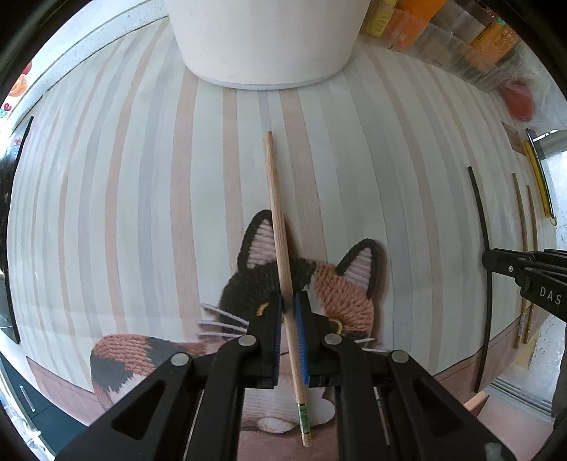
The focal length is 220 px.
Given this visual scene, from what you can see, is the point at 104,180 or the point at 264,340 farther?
the point at 104,180

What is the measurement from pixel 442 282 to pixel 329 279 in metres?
0.105

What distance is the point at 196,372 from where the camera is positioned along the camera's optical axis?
6.4 centimetres

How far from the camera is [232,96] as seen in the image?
14.4 centimetres

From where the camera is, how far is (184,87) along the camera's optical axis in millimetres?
142

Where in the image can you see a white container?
[262,39]

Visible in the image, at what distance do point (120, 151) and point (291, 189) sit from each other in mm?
153

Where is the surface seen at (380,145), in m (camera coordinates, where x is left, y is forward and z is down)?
(-0.075, 0.149, -0.075)

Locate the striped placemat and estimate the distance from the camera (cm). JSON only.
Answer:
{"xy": [142, 213], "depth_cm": 13.4}

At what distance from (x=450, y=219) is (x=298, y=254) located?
0.141 meters

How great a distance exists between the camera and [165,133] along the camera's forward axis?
139mm

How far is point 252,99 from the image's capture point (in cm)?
14.5

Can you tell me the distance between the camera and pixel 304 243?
0.466ft

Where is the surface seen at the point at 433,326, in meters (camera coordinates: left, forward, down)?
(-0.127, 0.143, 0.074)

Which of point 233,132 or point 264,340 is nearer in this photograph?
point 264,340

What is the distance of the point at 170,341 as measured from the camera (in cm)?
13.1

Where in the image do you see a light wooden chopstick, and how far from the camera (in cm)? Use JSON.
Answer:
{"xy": [280, 227], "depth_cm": 13.5}

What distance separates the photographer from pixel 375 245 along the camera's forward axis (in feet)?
0.474

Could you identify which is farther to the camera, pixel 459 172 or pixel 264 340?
pixel 459 172

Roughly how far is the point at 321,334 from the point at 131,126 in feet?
0.703
